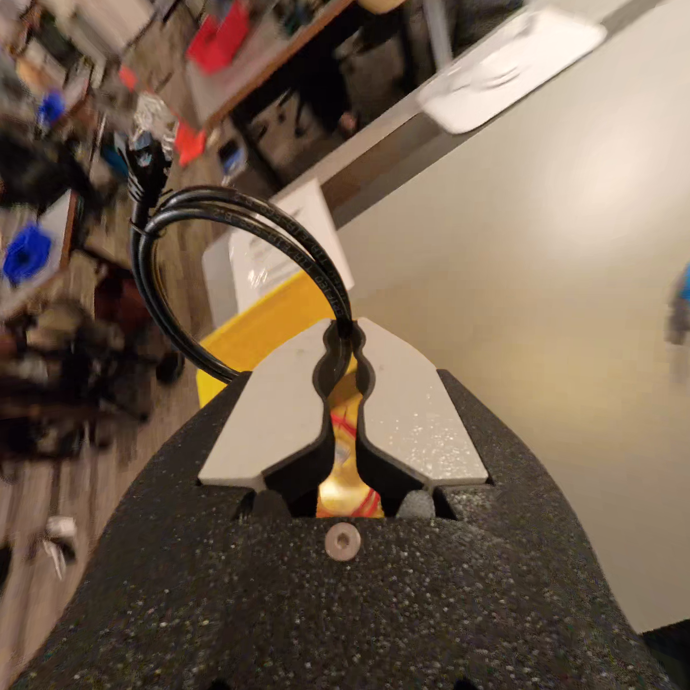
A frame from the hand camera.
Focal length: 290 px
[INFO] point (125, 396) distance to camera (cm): 204
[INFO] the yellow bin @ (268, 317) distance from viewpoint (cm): 40
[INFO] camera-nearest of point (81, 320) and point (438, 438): point (438, 438)
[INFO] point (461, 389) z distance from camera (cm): 9
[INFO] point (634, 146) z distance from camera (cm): 35
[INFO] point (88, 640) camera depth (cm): 4
